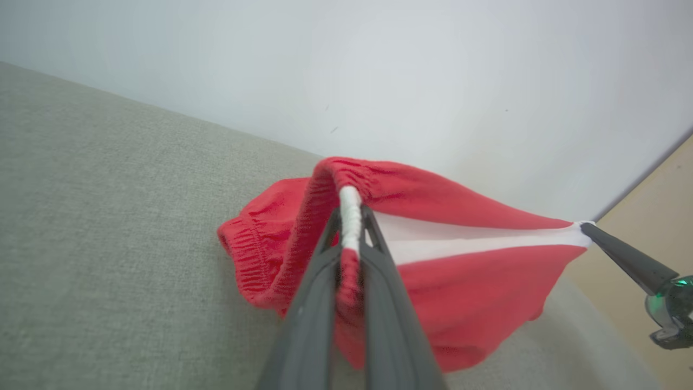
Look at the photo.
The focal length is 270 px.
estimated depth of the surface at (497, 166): 744 mm.
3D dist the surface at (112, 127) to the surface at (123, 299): 178 mm.
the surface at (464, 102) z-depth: 590 mm.
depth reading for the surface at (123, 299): 129 mm.
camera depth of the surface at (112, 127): 223 mm.
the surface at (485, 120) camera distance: 635 mm.
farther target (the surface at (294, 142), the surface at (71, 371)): The surface at (294, 142).
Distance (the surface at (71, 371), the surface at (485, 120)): 760 mm.
